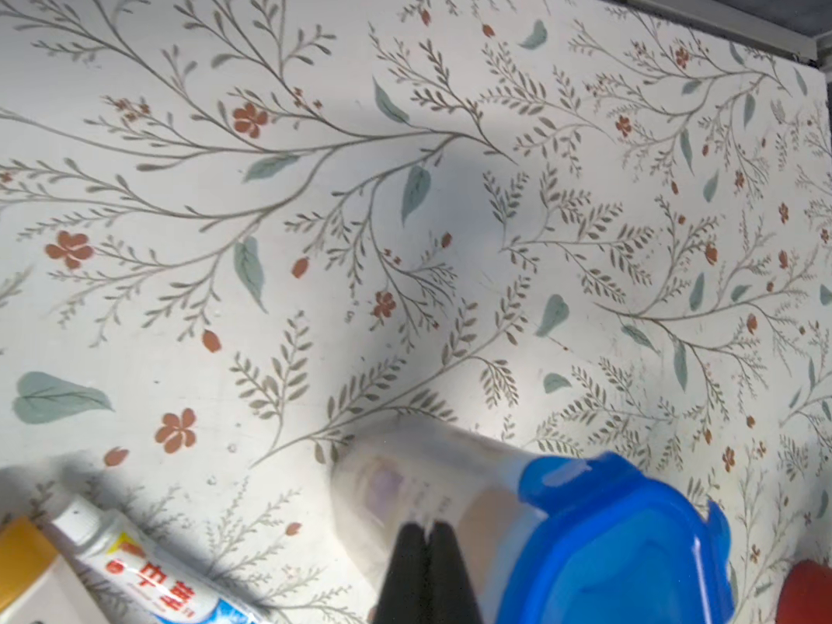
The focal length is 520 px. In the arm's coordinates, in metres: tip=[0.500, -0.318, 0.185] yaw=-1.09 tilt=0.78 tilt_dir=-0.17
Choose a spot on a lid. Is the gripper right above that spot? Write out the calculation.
Lid: pixel (652, 614)
Going straight down, the gripper lands at: (233, 416)
Offset right in the image ≈ 0.091 m
Offset up in the image ≈ -0.041 m
Image right, in the arm's axes = (cos(yaw), sin(yaw)) = (cos(-1.09), sin(-1.09)) = (0.462, -0.887)
Image up, in the arm's axes = (-sin(yaw), cos(yaw)) = (0.887, 0.462)
Move = offset right × image right + offset up × image up = 0.091 × (0.462, -0.887) + (-0.041) × (0.887, 0.462) = (0.006, -0.100) m
Target = tip + move = (0.500, -0.318) + (0.006, -0.100) = (0.506, -0.418) m
Distance to move = √(0.006² + (-0.100)²) = 0.100 m
Lined up (within 0.02 m)? 0.100 ≥ 0.02, so no
